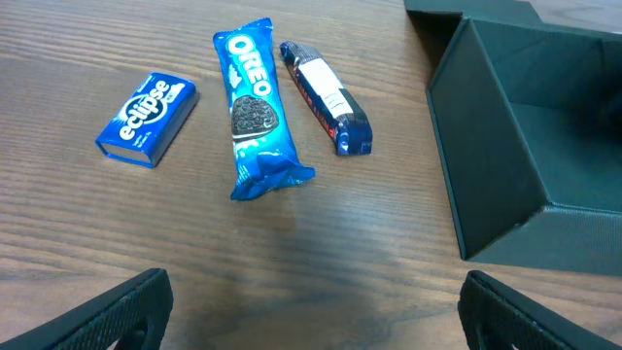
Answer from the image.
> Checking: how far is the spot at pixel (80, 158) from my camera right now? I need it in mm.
About 230 millimetres.
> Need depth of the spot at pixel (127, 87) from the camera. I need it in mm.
About 277 millimetres.
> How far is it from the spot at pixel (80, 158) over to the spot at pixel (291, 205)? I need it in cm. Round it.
About 16 centimetres.
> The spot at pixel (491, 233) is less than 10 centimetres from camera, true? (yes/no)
No.
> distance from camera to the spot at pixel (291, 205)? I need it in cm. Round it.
About 23 centimetres.
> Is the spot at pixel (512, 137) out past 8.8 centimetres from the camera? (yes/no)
Yes.
